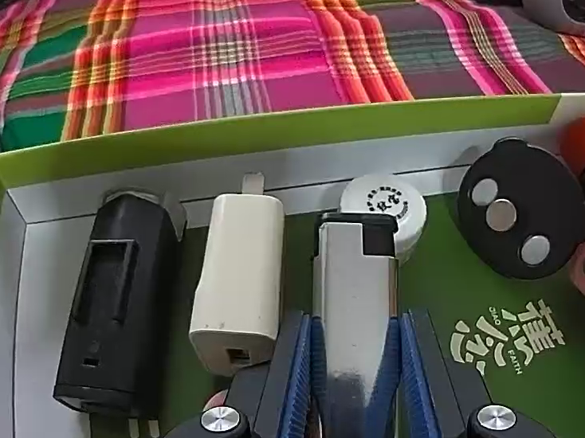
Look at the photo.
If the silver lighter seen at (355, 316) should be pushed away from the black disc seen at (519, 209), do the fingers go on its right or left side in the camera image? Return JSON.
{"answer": "right"}
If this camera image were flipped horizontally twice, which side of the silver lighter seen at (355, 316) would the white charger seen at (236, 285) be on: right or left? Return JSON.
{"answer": "left"}
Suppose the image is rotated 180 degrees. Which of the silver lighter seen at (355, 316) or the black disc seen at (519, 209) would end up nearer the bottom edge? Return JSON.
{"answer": "the black disc"}
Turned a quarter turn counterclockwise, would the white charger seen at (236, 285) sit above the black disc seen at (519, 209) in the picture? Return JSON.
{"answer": "no"}
